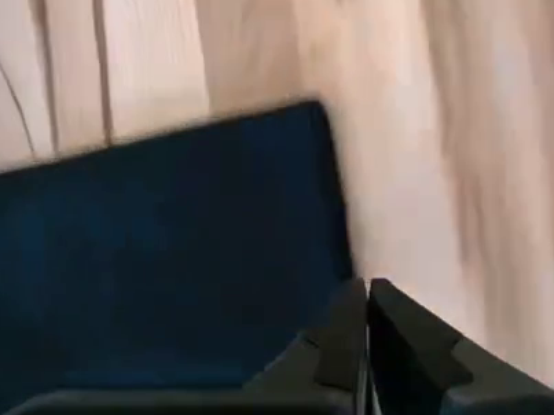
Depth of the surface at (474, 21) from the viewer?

about 15.6 centimeters

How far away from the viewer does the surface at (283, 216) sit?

about 18.5 centimeters

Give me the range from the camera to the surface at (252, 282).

about 19.3 centimeters

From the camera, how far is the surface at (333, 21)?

about 17.4 centimeters

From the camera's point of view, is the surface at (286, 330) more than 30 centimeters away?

no

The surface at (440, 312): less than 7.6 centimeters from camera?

no

